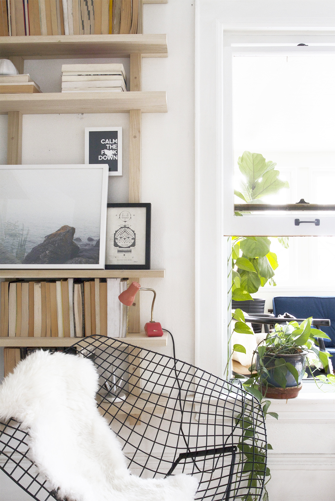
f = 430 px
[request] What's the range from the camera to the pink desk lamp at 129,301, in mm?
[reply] 1506 millimeters.
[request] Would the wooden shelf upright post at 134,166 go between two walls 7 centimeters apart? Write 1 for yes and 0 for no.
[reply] 1
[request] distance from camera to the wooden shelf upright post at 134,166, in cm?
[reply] 171 centimeters.
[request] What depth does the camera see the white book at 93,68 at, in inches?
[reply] 65 inches.
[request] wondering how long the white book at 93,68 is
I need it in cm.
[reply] 24 centimeters.
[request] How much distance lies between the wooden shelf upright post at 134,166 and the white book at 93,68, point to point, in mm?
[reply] 402 millimeters.
